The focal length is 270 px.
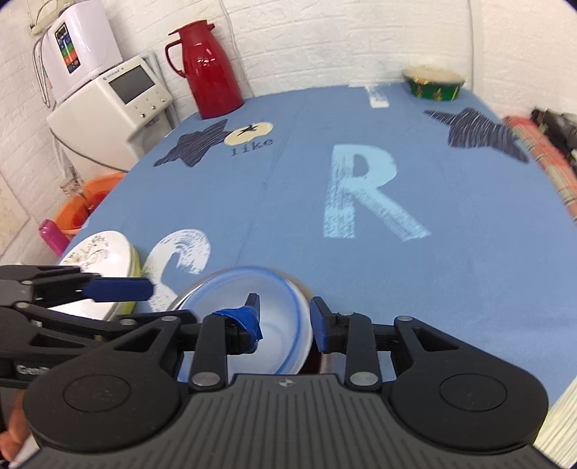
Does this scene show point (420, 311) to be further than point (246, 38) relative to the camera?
No

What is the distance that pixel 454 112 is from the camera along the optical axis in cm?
43.7

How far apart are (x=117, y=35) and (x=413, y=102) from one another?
0.969 metres

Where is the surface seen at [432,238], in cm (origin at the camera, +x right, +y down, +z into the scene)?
(14.8, 0.2, 25.0)

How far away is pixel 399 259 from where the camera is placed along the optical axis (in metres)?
0.243

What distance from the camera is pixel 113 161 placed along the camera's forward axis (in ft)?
2.421

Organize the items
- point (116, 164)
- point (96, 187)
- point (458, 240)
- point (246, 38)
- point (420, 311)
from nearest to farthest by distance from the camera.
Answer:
point (420, 311) → point (458, 240) → point (246, 38) → point (116, 164) → point (96, 187)

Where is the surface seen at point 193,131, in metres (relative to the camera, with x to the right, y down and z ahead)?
(-0.251, -0.275, 0.643)

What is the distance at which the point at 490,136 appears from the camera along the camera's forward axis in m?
0.356

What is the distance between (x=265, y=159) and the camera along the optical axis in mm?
431

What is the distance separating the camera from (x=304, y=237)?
292 mm

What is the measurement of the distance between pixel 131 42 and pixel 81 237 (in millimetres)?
706

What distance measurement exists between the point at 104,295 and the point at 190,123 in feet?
2.229

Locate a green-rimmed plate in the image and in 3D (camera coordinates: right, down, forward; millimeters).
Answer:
[132,267], at (-183, 37, 276)

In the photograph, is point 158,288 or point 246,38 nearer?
point 158,288

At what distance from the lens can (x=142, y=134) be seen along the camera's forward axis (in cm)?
72.9

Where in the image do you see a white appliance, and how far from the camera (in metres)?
(115, 105), 0.576 metres

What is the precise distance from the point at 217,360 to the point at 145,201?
45.9 centimetres

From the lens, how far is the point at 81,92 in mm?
535
